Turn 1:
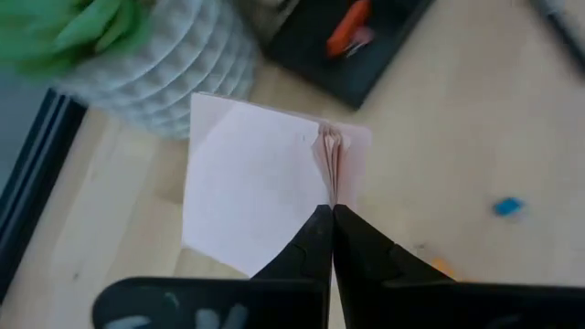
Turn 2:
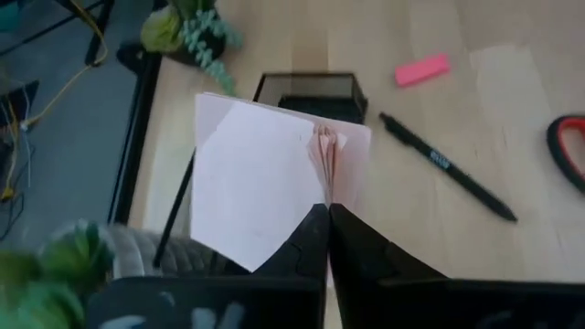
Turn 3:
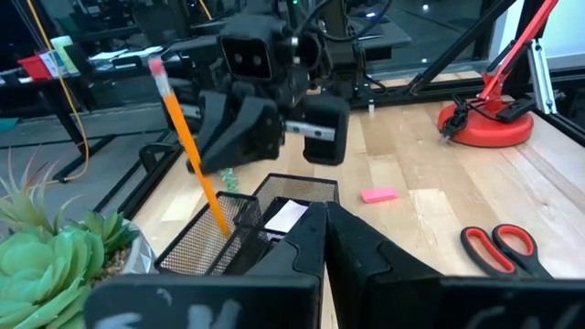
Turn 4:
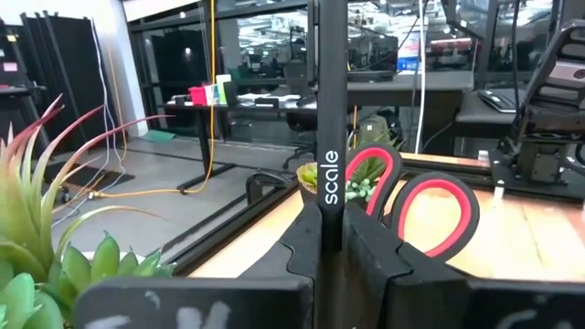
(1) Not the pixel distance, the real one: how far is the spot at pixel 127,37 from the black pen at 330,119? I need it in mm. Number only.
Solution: 5121
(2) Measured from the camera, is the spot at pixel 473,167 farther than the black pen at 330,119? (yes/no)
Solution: yes
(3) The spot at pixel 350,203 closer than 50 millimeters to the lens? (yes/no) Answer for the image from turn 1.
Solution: no
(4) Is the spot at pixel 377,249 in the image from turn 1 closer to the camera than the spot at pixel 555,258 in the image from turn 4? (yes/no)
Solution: yes
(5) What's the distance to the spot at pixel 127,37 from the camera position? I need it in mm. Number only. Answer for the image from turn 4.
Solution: 4211
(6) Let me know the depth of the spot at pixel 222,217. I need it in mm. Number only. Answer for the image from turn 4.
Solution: 2184
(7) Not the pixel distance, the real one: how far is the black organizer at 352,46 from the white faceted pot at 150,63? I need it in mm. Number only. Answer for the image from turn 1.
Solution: 163
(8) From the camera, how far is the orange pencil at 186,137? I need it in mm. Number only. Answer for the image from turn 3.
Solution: 206
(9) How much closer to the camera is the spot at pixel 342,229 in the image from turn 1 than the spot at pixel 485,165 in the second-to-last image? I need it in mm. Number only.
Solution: 366
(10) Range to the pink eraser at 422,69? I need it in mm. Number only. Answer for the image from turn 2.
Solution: 289
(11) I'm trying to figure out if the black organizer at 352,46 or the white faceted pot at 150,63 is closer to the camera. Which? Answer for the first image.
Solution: white faceted pot
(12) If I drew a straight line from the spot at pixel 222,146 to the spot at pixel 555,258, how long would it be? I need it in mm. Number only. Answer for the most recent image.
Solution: 3952
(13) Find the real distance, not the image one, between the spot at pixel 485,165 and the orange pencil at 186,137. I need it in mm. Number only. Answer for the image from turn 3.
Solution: 439
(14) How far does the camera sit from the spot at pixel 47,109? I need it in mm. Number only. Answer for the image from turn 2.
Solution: 2331
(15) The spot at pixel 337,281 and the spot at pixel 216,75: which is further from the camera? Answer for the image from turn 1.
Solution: spot at pixel 216,75
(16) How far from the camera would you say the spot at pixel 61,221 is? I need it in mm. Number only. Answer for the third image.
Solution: 234
